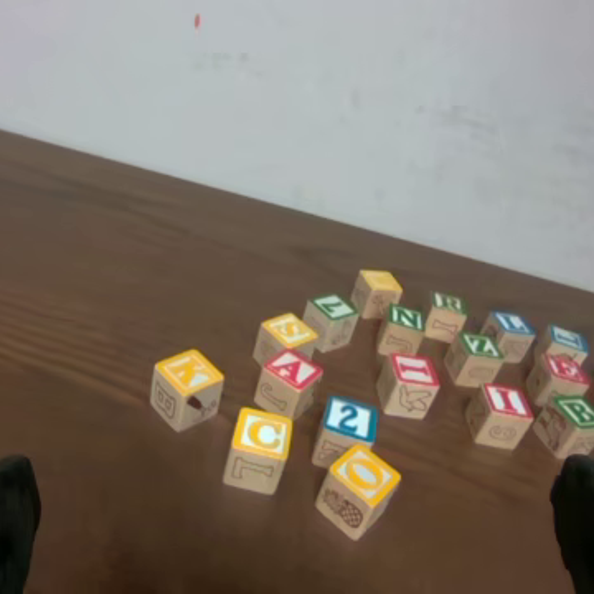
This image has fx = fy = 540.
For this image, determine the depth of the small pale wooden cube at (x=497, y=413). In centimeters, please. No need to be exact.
~34 cm.
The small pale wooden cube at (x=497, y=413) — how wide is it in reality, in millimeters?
~43 mm.
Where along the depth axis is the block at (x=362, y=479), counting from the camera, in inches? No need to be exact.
~11 in.
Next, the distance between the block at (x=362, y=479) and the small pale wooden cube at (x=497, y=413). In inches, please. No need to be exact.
~5 in.
